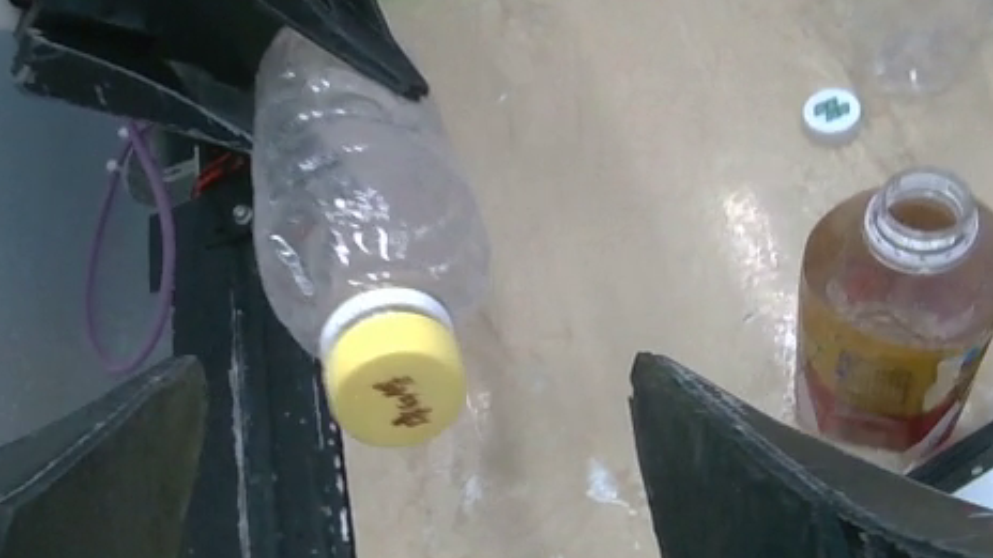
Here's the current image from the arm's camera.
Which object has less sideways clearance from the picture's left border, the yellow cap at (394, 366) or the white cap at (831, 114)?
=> the yellow cap
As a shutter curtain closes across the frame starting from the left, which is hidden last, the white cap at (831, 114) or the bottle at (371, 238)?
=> the white cap
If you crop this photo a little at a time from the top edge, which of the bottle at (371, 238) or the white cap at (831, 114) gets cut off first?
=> the white cap
